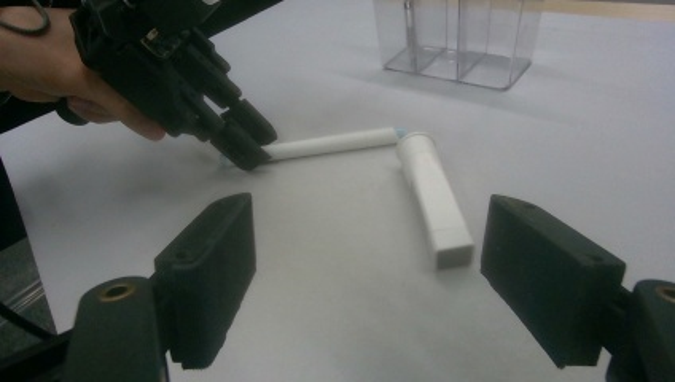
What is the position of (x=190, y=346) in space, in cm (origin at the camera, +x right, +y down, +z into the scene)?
(-2.9, 3.1, 6.8)

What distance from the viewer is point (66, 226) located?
0.269 m

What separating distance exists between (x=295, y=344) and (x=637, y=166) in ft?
0.723

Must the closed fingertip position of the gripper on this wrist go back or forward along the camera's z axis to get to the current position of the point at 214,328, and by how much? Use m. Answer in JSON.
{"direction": "back", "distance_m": 0.043}

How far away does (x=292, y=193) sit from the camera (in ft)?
0.804

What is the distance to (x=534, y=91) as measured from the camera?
0.905 ft

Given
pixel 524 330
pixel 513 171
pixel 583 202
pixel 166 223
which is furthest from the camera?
pixel 166 223

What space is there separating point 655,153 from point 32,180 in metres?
0.499

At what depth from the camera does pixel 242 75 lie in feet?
1.339

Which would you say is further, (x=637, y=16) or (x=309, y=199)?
(x=637, y=16)

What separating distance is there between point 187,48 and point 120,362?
244mm

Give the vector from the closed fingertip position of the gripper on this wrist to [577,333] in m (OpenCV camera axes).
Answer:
(0.040, 0.022, -0.043)

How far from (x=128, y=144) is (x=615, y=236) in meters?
0.394

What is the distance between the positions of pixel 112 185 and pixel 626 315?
0.341 meters

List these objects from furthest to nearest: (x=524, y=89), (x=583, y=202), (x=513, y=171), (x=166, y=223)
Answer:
(x=524, y=89) → (x=166, y=223) → (x=513, y=171) → (x=583, y=202)

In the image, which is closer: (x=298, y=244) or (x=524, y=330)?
(x=524, y=330)

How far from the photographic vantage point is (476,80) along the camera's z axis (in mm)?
293

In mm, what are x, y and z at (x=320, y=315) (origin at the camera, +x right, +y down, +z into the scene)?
(-8, 63, 175)

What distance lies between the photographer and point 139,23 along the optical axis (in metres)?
0.193

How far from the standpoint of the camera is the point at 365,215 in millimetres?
217

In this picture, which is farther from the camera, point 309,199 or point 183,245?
point 309,199

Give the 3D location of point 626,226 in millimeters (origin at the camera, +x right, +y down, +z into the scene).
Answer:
(150, 19, 178)

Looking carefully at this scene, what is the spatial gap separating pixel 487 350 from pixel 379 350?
0.047 m

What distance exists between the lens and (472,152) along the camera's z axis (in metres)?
0.240

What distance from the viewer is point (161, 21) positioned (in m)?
0.189

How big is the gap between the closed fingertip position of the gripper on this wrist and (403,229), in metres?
0.097

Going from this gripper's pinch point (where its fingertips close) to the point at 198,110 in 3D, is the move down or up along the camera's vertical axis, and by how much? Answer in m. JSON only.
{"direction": "up", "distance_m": 0.059}
